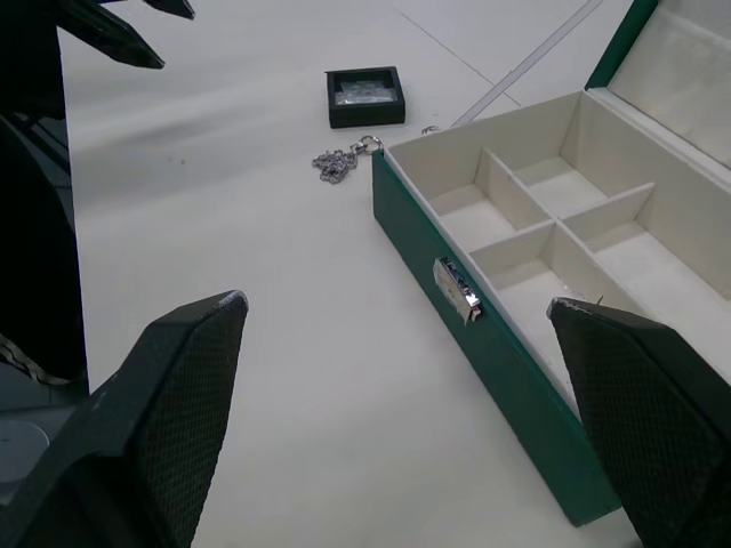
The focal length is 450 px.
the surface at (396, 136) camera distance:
38.6 cm
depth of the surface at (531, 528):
20.0 cm
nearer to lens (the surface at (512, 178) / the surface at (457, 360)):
The surface at (457, 360)
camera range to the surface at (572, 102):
31.7 cm
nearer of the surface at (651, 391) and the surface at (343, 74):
The surface at (651, 391)
